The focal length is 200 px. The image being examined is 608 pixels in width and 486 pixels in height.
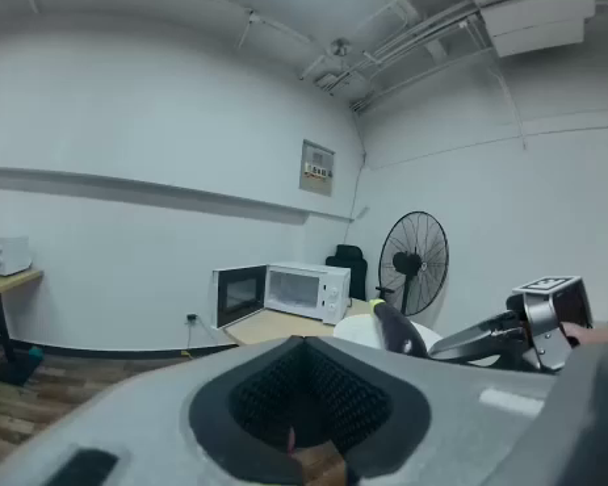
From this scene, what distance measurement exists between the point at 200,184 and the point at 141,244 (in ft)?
2.23

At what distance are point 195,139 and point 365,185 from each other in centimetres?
197.7

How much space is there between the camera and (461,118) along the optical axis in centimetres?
147.1

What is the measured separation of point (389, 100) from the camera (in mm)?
2139

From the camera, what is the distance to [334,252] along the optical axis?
233.9cm

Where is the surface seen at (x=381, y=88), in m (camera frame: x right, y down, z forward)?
(1.017, -2.015, 2.102)

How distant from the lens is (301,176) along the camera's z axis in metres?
2.00

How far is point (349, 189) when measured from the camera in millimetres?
2395

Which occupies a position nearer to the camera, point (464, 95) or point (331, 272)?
point (331, 272)

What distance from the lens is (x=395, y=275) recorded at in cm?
166.7

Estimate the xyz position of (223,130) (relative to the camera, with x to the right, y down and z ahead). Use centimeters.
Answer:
(-68.9, -96.9, 150.1)

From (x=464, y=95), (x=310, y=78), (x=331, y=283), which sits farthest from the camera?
(x=310, y=78)

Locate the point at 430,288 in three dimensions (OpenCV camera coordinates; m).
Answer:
(0.941, 0.340, 1.322)

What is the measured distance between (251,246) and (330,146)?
1464 millimetres

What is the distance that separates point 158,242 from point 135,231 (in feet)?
0.65

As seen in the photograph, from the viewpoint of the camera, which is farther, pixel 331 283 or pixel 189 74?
pixel 189 74

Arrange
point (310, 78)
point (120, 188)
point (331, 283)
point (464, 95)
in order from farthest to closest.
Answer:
point (310, 78), point (464, 95), point (120, 188), point (331, 283)

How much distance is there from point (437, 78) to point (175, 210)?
3.04 metres

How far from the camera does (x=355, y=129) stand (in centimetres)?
242.9

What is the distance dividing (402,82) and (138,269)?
3.30 metres

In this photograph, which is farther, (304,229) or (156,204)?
(304,229)

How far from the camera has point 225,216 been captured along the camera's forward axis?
5.541ft

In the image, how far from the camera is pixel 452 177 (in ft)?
5.19
